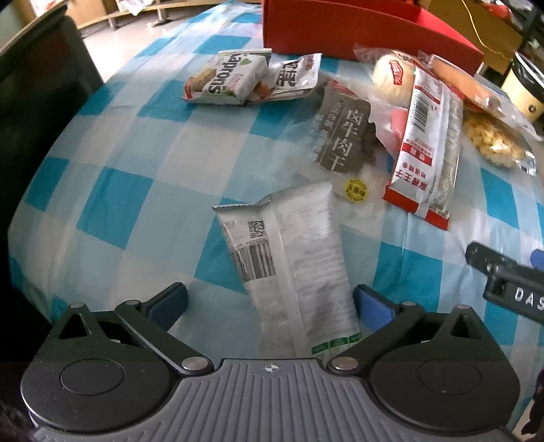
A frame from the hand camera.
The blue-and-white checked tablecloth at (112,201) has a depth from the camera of 17cm.
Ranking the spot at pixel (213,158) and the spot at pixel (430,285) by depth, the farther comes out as the spot at pixel (213,158).
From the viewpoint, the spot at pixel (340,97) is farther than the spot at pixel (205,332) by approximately 4cm.
